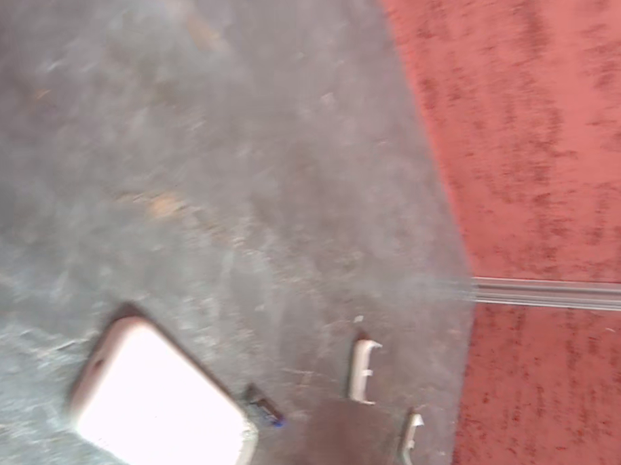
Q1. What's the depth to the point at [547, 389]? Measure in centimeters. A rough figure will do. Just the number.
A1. 84

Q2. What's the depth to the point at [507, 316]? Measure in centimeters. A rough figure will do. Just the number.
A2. 94

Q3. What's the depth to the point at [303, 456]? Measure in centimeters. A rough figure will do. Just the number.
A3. 36

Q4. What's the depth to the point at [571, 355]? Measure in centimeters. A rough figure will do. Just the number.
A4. 86

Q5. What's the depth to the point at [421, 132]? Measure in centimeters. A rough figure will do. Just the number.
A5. 62

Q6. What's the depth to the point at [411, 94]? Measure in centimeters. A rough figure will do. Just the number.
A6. 59

